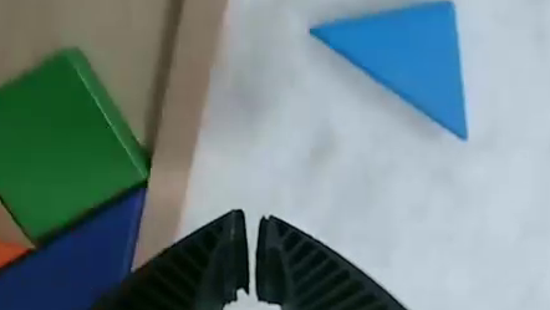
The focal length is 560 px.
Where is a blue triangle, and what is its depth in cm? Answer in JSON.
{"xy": [407, 47], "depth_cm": 13.2}
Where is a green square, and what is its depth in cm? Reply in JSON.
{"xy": [50, 141], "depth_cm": 13.7}
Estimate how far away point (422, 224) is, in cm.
15.4
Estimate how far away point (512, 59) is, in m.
0.14
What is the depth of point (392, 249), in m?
0.16
